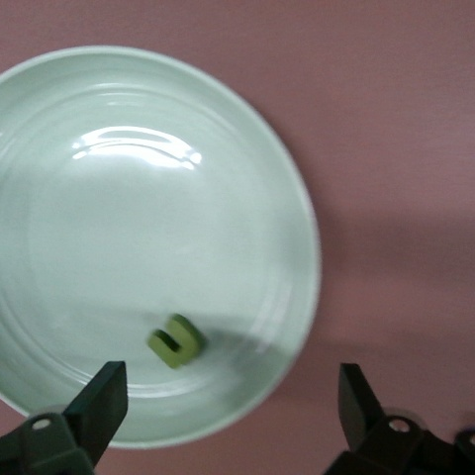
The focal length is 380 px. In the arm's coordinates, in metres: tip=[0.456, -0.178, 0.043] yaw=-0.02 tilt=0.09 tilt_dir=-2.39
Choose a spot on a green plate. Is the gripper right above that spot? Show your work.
Green plate: at (118, 195)
Where the gripper would land: (242, 345)
Gap right in the image ≈ -0.064 m
Gap up in the image ≈ 0.082 m
Image right, in the arm's axes = (cos(yaw), sin(yaw)) = (cos(-0.02), sin(-0.02)) = (1.000, -0.020)
Image up, in the arm's axes = (-sin(yaw), cos(yaw)) = (0.020, 1.000)
Move = gap right * image right + gap up * image up = -0.064 * (1.000, -0.020) + 0.082 * (0.020, 1.000) = (-0.062, 0.083) m
Target = tip + move = (0.456, -0.178) + (-0.062, 0.083) = (0.394, -0.095) m
Distance to move = sqrt((-0.062)^2 + 0.083^2) = 0.104 m
Lined up (within 0.02 m)? 0.104 >= 0.02, so no
